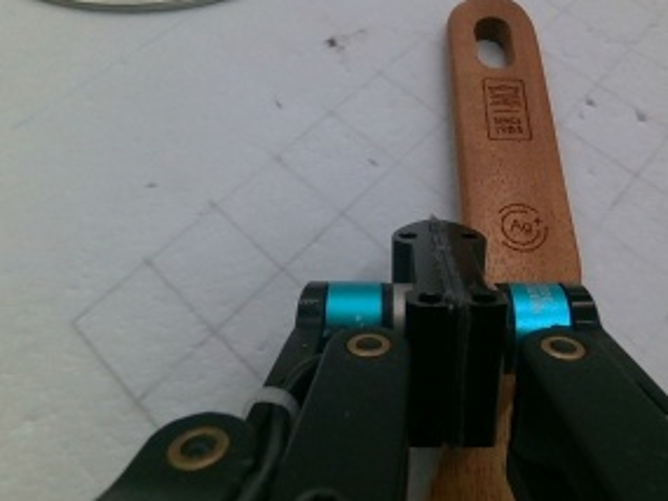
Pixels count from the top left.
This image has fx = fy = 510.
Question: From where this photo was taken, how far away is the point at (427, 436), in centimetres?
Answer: 7.6cm.

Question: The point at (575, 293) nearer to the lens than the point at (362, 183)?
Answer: Yes.

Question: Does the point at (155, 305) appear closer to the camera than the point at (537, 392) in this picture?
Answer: No.

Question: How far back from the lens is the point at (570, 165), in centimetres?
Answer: 12.6cm.

